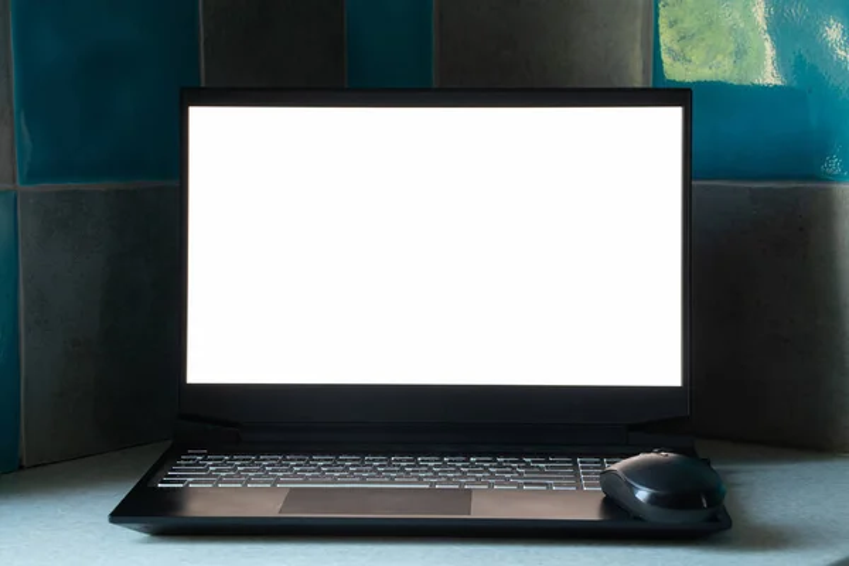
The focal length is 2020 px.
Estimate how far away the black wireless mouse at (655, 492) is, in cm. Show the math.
Endpoints: (600, 485), (725, 491)
Actual span: about 7.6 cm
Span in the image = sqrt((725 - 600)^2 + (491 - 485)^2) = 125 px
Distance from the camera = focal length * actual span / span in the image = 2020 * 7.6 / 125 = 122.8 cm
